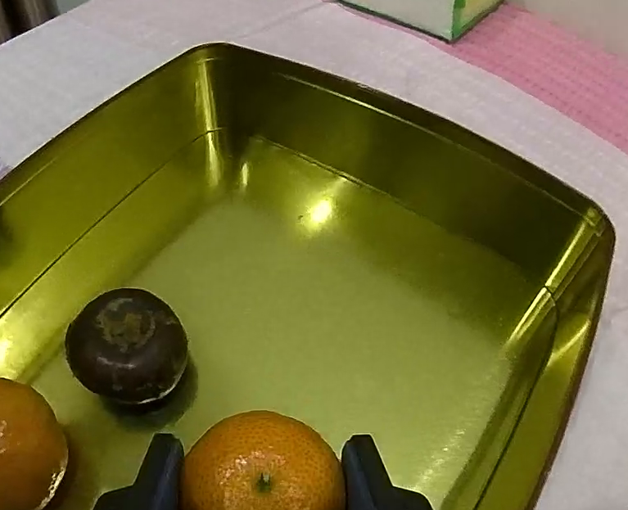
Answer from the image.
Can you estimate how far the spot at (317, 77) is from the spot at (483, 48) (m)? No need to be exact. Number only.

0.19

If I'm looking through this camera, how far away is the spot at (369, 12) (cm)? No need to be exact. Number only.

33

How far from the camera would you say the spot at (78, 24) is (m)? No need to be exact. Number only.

0.32

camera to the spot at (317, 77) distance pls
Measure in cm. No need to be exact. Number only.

18

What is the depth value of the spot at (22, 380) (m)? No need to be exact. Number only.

0.15

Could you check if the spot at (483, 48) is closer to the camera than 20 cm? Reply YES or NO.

NO

